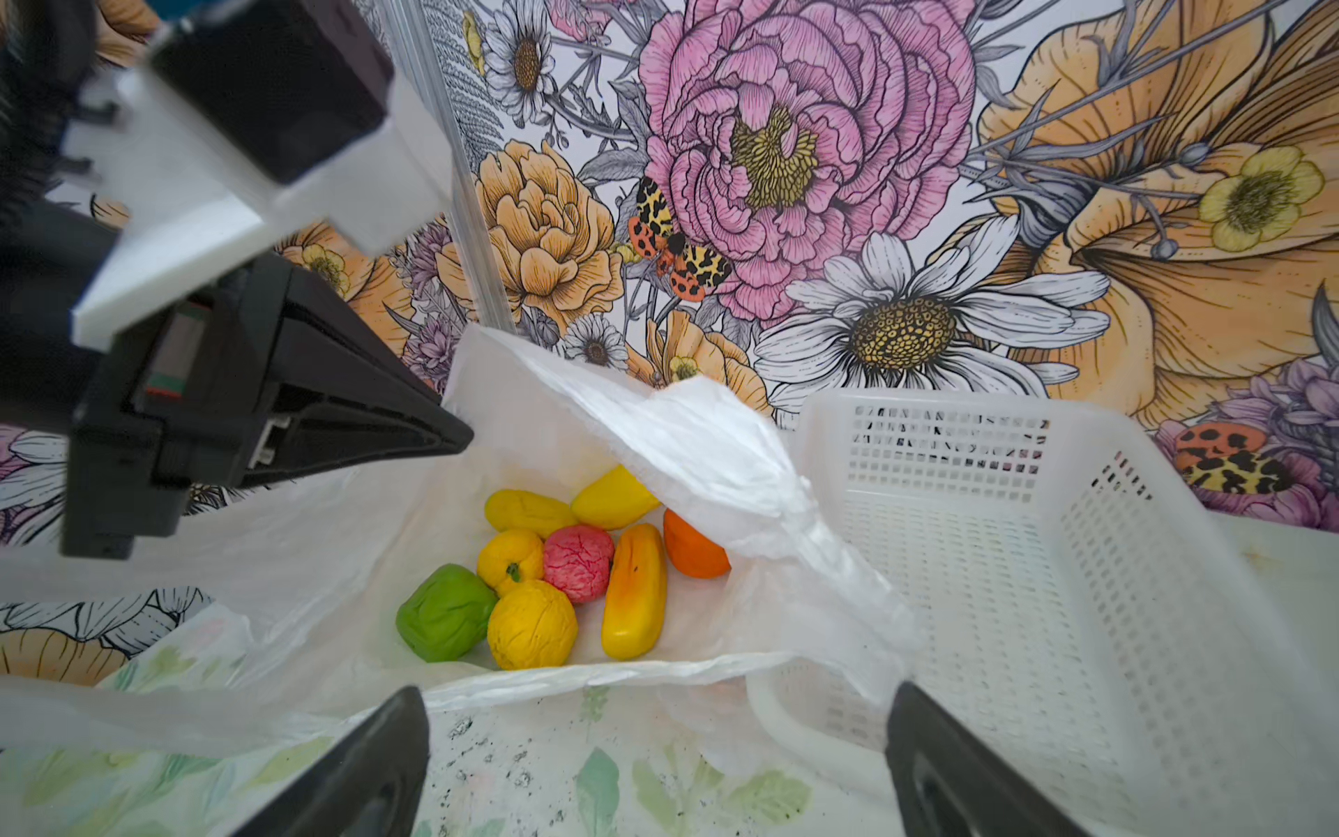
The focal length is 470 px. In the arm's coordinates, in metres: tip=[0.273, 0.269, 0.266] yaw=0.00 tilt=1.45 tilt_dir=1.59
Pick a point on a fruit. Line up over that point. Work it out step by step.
Fruit: at (565, 579)
Spot straight below the gripper: below the image
Error right in the image ≈ -0.105 m
Error up in the image ≈ 0.230 m
Image right, in the arm's axes = (cos(yaw), sin(yaw)) = (cos(0.00), sin(0.00)) = (1.000, 0.000)
Image up, in the arm's axes = (-sin(yaw), cos(yaw)) = (0.000, 1.000)
Move = error right × image right + error up × image up = -0.105 × (1.000, 0.000) + 0.230 × (0.000, 1.000) = (-0.105, 0.230) m
Target = tip + move = (0.273, 0.269) + (-0.105, 0.230) = (0.168, 0.499) m
Distance to move = √((-0.105)² + 0.230²) = 0.253 m
Already lined up (within 0.02 m)? 0.253 ≥ 0.02, so no
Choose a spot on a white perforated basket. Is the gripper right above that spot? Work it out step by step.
White perforated basket: at (1086, 579)
Spot straight below the gripper: below the image
Error right in the image ≈ 0.317 m
Error up in the image ≈ 0.200 m
Image right, in the arm's axes = (cos(yaw), sin(yaw)) = (cos(0.00), sin(0.00)) = (1.000, 0.000)
Image up, in the arm's axes = (-sin(yaw), cos(yaw)) = (0.000, 1.000)
Move = error right × image right + error up × image up = 0.317 × (1.000, 0.000) + 0.200 × (0.000, 1.000) = (0.317, 0.200) m
Target = tip + move = (0.273, 0.269) + (0.317, 0.200) = (0.590, 0.469) m
Distance to move = √(0.317² + 0.200²) = 0.375 m
Lined up (within 0.02 m)? 0.375 ≥ 0.02, so no
